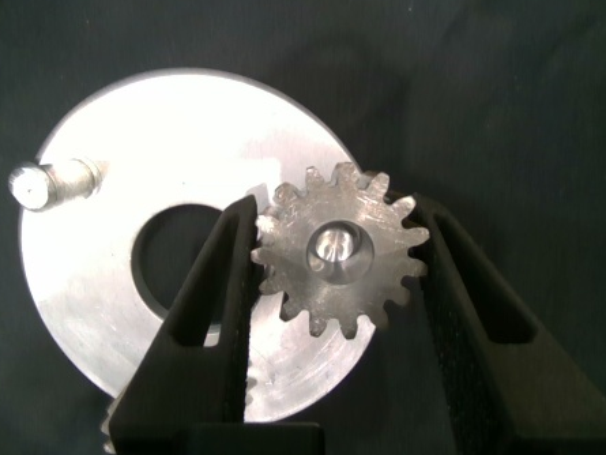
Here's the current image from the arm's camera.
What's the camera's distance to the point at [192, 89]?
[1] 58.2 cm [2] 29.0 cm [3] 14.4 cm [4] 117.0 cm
3
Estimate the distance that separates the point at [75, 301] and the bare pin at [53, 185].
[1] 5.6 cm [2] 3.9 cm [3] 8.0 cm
1
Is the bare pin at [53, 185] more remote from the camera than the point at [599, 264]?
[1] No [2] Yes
1
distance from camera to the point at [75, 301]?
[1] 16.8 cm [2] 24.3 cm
1
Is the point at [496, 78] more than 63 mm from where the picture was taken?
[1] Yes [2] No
1
